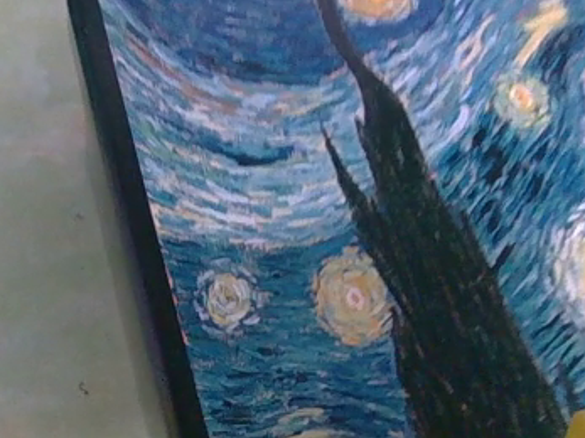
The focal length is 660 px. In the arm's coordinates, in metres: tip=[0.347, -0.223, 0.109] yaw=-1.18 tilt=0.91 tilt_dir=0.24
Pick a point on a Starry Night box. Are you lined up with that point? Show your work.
Starry Night box: pixel (434, 149)
Going straight down, the gripper lands at: (166, 428)
Offset right in the picture ≈ 0.039 m
Offset up in the picture ≈ 0.047 m
Picture right, in the arm's axes = (cos(yaw), sin(yaw)) = (cos(-1.18), sin(-1.18)) = (0.381, -0.925)
Picture up, in the arm's axes = (-sin(yaw), cos(yaw)) = (0.925, 0.381)
Move = offset right × picture right + offset up × picture up = 0.039 × (0.381, -0.925) + 0.047 × (0.925, 0.381) = (0.058, -0.018) m
Goal = tip + move = (0.347, -0.223) + (0.058, -0.018) = (0.405, -0.241) m
Length of the move = √(0.058² + (-0.018)²) = 0.061 m
Lined up (within 0.02 m)? 0.061 ≥ 0.02, so no
